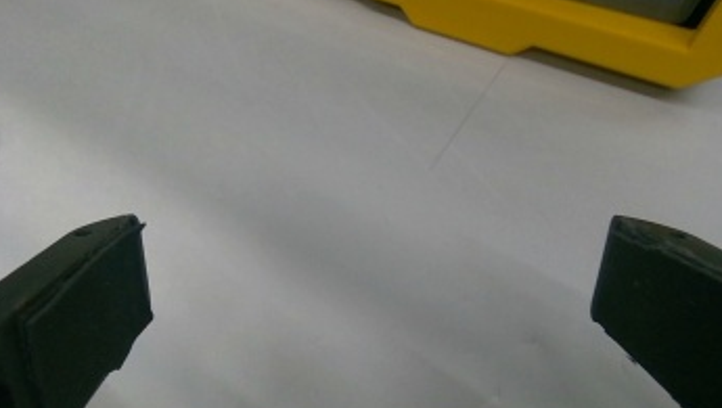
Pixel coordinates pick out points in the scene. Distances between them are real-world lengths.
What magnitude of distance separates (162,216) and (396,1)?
0.151 meters

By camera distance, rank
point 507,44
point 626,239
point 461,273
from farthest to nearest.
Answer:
point 507,44, point 461,273, point 626,239

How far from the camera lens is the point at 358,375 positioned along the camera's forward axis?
0.120 m

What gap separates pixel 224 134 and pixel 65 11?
138mm

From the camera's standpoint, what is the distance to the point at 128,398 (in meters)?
0.113

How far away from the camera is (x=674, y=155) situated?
0.579 feet

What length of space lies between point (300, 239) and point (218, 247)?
2.6cm

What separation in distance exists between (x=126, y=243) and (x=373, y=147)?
0.111 metres

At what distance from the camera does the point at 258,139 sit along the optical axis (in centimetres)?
17.6

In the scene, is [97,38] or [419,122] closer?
[419,122]

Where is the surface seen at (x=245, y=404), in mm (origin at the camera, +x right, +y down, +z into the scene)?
(-30, 52, 114)

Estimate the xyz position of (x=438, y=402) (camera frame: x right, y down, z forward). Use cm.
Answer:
(2.0, 5.1, 11.7)

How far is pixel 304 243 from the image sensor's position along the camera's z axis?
0.146 meters

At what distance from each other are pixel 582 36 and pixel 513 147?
0.058 meters

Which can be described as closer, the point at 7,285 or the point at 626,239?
the point at 7,285

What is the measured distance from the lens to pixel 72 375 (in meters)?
0.063

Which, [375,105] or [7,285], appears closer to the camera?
[7,285]

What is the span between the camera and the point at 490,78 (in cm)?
20.4

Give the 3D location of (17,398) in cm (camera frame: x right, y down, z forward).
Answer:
(-4.3, 2.4, 5.3)

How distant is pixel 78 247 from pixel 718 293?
98mm

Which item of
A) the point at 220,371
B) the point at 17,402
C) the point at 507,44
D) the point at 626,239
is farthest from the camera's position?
the point at 507,44

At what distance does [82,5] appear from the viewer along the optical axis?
0.236 m

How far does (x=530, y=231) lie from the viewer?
0.153 m
